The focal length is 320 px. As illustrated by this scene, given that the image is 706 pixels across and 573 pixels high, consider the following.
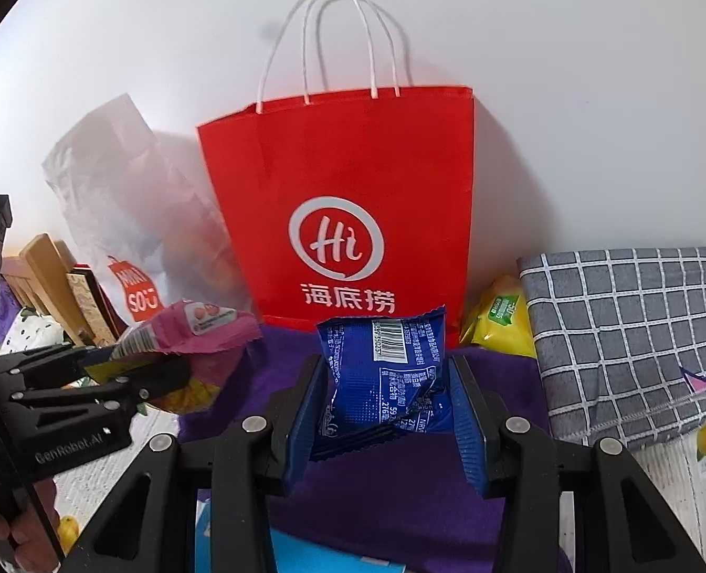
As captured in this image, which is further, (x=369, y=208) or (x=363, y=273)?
(x=363, y=273)

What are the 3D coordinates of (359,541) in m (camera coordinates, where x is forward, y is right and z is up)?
(0.202, -0.001, -0.205)

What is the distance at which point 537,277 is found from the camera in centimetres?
30.9

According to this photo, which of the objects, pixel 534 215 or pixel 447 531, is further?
pixel 534 215

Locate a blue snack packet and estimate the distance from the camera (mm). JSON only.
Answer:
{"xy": [388, 375], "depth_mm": 105}

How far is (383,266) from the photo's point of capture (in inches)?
10.87

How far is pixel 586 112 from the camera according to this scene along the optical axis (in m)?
0.231

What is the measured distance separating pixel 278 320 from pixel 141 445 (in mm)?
236

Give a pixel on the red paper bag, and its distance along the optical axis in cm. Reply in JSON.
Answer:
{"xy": [348, 197], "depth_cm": 24.2}

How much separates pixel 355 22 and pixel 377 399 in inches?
12.64

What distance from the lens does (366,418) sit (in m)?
0.095

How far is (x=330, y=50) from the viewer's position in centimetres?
25.9

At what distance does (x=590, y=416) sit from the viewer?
0.218 meters

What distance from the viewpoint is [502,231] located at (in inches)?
13.53

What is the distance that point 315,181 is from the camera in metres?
0.240

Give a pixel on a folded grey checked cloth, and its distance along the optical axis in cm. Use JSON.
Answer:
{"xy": [632, 339], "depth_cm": 25.2}

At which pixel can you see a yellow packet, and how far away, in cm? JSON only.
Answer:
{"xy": [501, 323], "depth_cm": 31.2}

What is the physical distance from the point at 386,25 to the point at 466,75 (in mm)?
93

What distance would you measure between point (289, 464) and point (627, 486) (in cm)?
7.9

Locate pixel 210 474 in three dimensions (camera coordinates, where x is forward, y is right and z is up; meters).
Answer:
(0.064, -0.036, -0.046)
